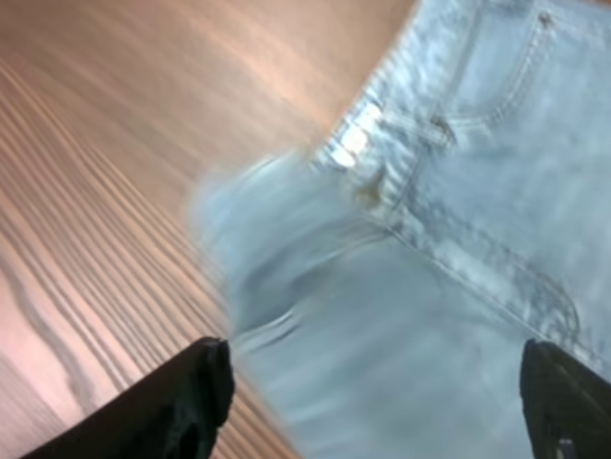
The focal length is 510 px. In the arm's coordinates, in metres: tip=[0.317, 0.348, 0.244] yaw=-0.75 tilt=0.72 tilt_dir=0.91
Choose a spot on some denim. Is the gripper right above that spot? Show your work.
Denim: pixel (580, 187)
Going straight down, the gripper lands at: (405, 338)
Error right in the picture ≈ 0.122 m
Error up in the picture ≈ 0.100 m
Picture right, in the arm's axes = (cos(yaw), sin(yaw)) = (cos(-0.75), sin(-0.75)) = (0.732, -0.682)
Picture up, in the arm's axes = (-sin(yaw), cos(yaw)) = (0.682, 0.732)
Move = error right * picture right + error up * picture up = 0.122 * (0.732, -0.682) + 0.100 * (0.682, 0.732) = (0.158, -0.010) m
Goal = tip + move = (0.317, 0.348) + (0.158, -0.010) = (0.475, 0.338) m
Distance to move = sqrt(0.158^2 + (-0.010)^2) = 0.158 m
Lined up (within 0.02 m)? 0.158 >= 0.02, so no
